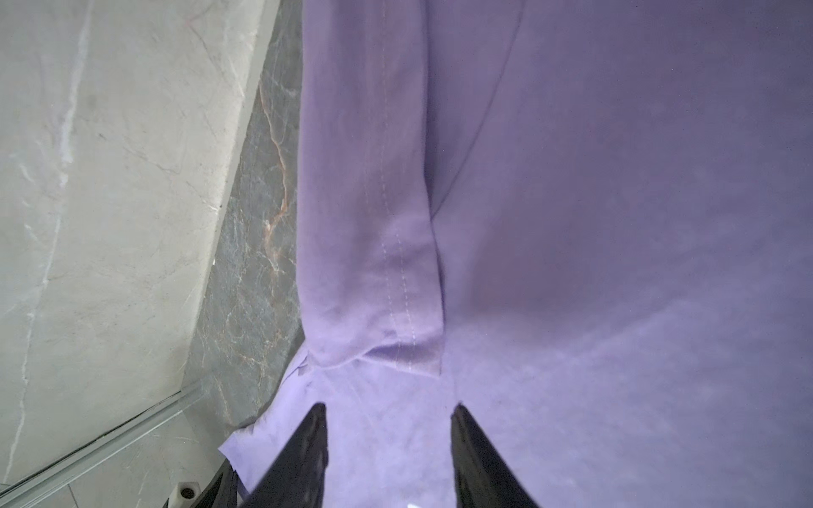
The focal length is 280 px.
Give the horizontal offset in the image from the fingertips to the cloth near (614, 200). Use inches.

2.5 inches right.

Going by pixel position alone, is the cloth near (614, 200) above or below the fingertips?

Above.

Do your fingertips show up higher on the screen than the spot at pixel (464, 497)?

Yes.

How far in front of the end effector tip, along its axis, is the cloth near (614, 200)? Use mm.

Approx. 13 millimetres.

